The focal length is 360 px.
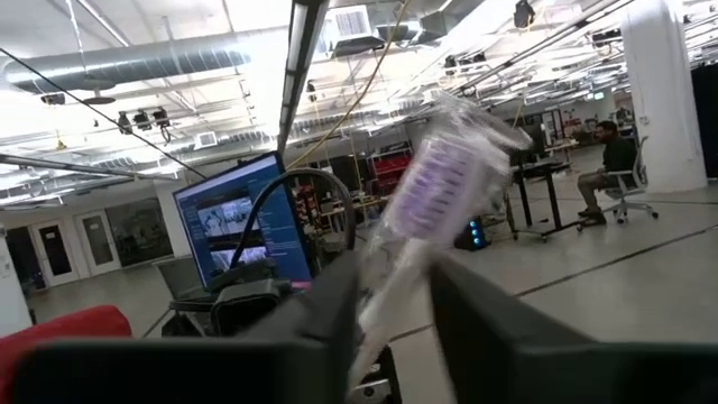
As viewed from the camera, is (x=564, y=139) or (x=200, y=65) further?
(x=564, y=139)

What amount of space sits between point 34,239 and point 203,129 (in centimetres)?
256.5

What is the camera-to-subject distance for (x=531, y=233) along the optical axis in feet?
16.238

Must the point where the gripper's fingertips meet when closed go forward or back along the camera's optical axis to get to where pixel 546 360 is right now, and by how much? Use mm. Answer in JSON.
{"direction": "back", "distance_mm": 60}

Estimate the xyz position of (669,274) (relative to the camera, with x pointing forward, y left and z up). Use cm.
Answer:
(303.6, -261.4, -59.9)

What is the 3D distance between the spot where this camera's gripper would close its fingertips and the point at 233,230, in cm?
117.5

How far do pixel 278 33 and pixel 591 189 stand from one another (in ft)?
13.722

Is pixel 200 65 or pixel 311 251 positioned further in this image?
pixel 200 65

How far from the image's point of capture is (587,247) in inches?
160.39

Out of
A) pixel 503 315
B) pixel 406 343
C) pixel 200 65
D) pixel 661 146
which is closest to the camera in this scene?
pixel 503 315

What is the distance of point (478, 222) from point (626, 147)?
1.997m

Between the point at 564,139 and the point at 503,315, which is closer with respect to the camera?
the point at 503,315

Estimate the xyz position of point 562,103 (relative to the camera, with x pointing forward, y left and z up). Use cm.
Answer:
(526.3, -296.5, 144.9)

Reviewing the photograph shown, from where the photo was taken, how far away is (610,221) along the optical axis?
15.584 ft

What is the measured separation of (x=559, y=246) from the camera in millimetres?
4325

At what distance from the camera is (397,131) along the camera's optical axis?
568.0 cm

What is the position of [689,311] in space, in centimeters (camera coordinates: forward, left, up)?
(247.0, -226.2, -74.0)

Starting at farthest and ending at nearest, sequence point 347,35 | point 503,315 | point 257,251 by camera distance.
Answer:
point 347,35 > point 257,251 > point 503,315

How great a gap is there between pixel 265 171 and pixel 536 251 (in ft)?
13.617

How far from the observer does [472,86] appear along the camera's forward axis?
5.374 m

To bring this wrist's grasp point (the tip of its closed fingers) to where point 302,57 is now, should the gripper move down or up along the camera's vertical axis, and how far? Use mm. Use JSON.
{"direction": "up", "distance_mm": 1120}

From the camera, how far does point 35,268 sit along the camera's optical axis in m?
4.614

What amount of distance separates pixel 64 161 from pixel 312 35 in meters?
3.716

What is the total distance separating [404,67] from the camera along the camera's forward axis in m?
5.289

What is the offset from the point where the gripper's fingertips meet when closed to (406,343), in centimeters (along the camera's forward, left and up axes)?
(288.4, -38.2, -114.1)

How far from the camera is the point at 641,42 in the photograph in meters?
4.693

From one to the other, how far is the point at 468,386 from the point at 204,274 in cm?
152.3
